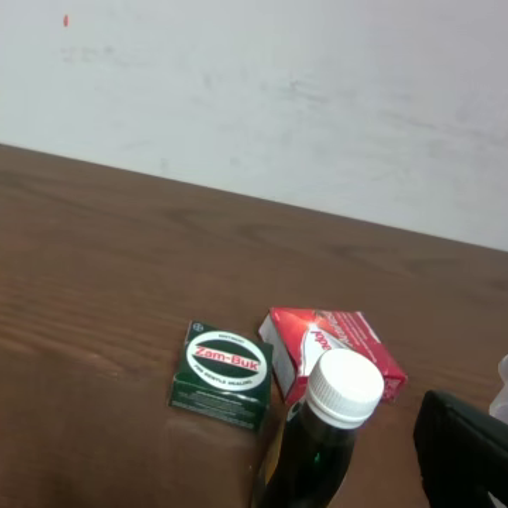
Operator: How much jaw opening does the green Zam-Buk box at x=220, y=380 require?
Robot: around 61 millimeters
